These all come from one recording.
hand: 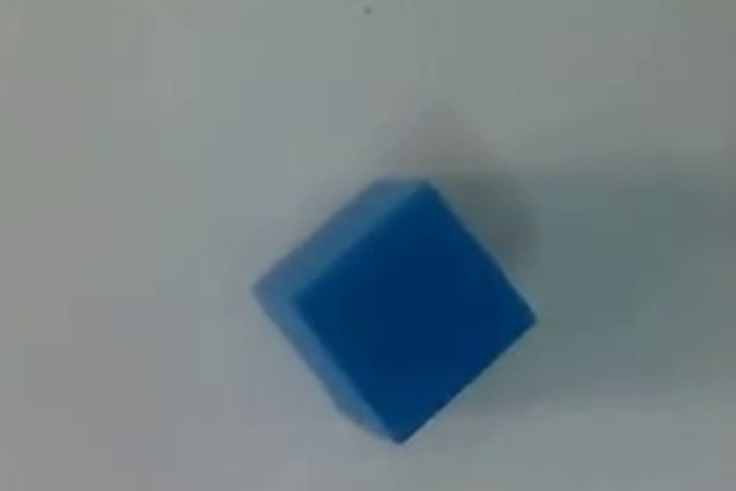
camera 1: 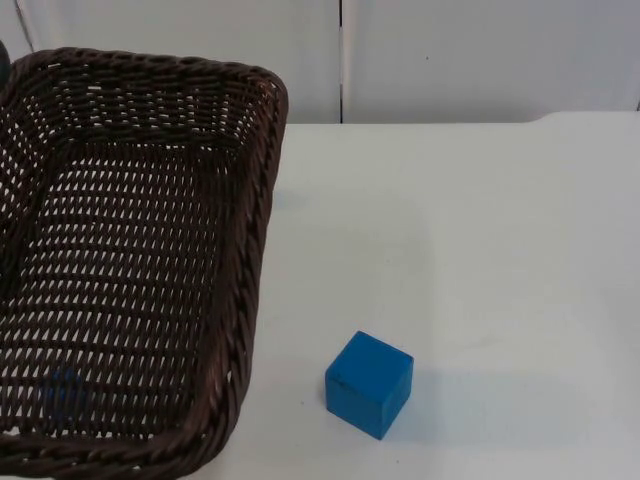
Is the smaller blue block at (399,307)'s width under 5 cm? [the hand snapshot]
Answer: Yes.
